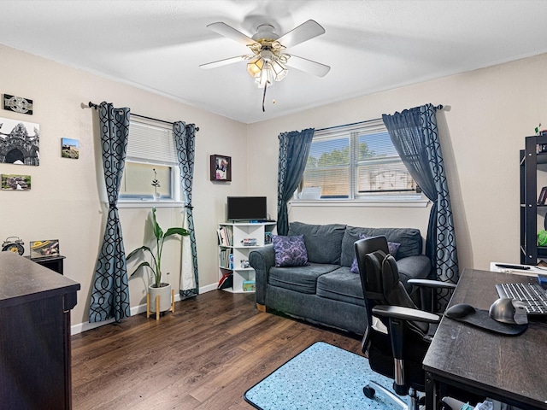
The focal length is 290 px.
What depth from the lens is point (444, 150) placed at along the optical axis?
3031 millimetres

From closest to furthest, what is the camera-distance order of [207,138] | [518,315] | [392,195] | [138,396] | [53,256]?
[518,315], [138,396], [53,256], [392,195], [207,138]

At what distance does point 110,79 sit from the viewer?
307 centimetres

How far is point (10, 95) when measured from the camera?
7.98ft

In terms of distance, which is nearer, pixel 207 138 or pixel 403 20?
pixel 403 20

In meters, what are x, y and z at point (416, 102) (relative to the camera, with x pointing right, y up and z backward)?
(1.57, 1.12, -3.20)

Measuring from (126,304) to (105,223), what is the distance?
34.0 inches

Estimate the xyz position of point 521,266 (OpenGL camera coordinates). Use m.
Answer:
(1.78, -0.44, -2.09)

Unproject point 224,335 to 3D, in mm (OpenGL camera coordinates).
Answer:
(-465, -1234, -2764)

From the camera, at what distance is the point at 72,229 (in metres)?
2.79

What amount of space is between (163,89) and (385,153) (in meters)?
2.71

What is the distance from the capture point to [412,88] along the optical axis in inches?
127

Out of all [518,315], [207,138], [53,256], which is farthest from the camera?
[207,138]

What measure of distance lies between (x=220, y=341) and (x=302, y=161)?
2450mm

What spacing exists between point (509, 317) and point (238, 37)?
213cm

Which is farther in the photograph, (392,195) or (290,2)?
(392,195)

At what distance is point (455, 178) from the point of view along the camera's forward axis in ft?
9.76

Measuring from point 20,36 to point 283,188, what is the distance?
9.97ft

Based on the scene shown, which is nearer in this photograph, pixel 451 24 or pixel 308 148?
pixel 451 24

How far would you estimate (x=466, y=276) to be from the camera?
1797 millimetres

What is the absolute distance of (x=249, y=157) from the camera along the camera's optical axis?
475cm

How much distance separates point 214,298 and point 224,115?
8.51 ft

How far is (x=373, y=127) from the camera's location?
3.53 m
